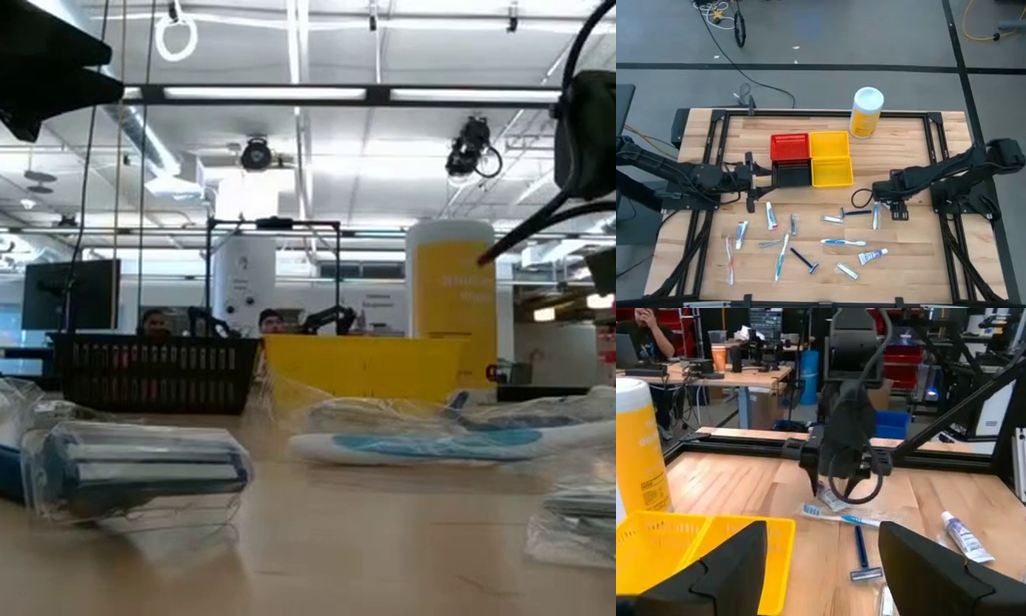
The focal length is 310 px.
1. up or down, tool frame, gripper line to the razor near 864,560, how far
Use inches.
down 7
2. Which way to the razor near 864,560 from the tool tip, left or right?
right
3. How far does the TCP still need to travel forward to reach the level of the razor near 864,560, in inches?
10
